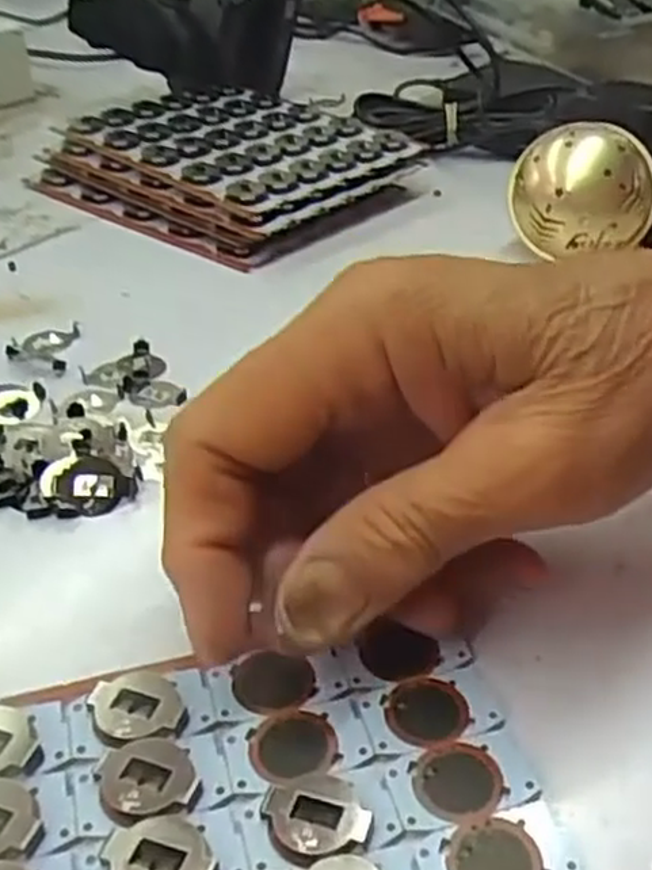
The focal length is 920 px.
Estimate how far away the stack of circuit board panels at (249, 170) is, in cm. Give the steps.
Endpoints: (30, 184), (422, 145)
Real size ≈ 18.9 cm
Size in pixels = √((422 - 30)² + (184 - 145)²) = 394 px
Depth = focal length × real size / size in pixels = 920 × 18.9 / 394 = 44.1 cm
